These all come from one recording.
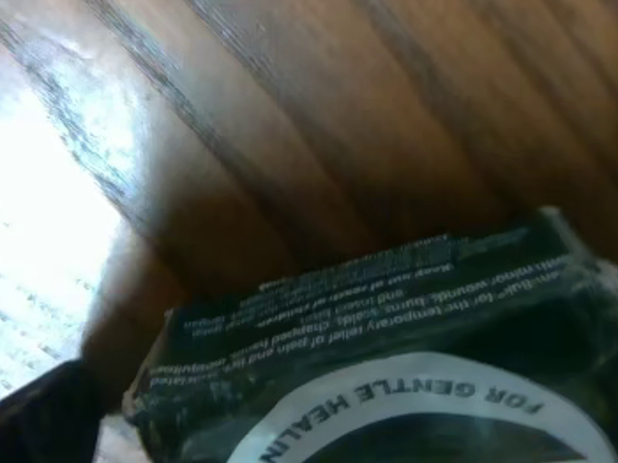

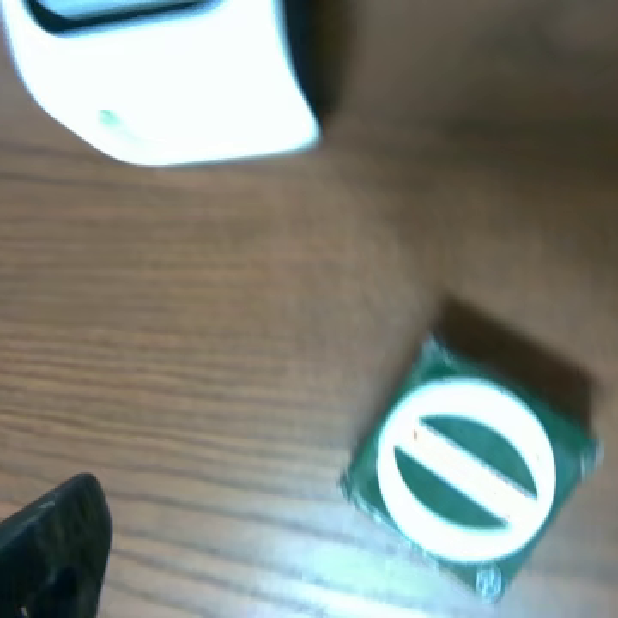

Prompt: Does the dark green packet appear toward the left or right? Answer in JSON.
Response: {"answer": "right"}

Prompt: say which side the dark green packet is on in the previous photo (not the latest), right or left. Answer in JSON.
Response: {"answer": "right"}

